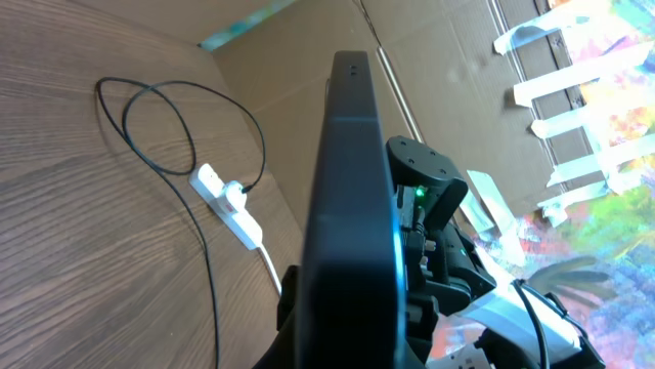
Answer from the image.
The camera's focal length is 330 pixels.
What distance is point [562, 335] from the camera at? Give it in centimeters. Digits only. 36.8
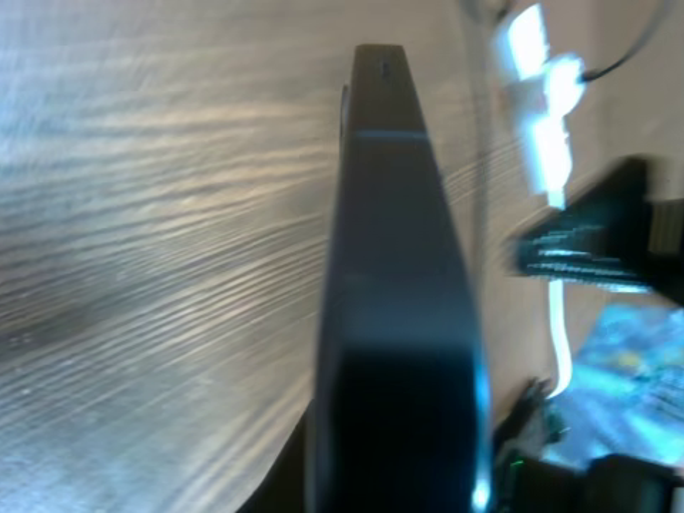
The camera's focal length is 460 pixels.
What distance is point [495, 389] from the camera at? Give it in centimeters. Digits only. 49.7
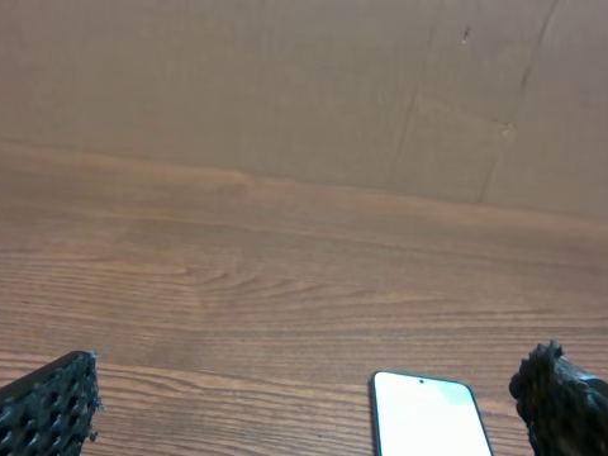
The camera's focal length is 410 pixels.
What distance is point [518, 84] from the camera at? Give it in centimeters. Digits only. 57.1
